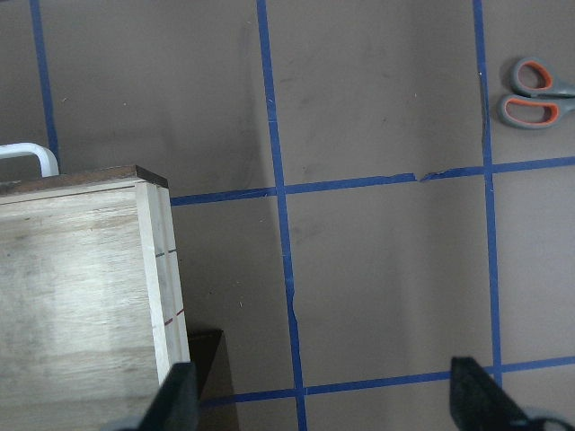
The spot at pixel (223, 370) lies at roughly 0.477 metres from the camera.
The vector from the spot at pixel (321, 294) to the spot at pixel (216, 215) has a length of 0.152 metres.
Looking through the camera, the spot at pixel (69, 157) is about 0.461 metres away.
From the look of it, the spot at pixel (157, 36) is 0.451 metres from the camera.
The distance from the camera to the spot at pixel (423, 124) is 0.469 metres.
The camera sees the spot at pixel (321, 294) at a depth of 0.485 metres.
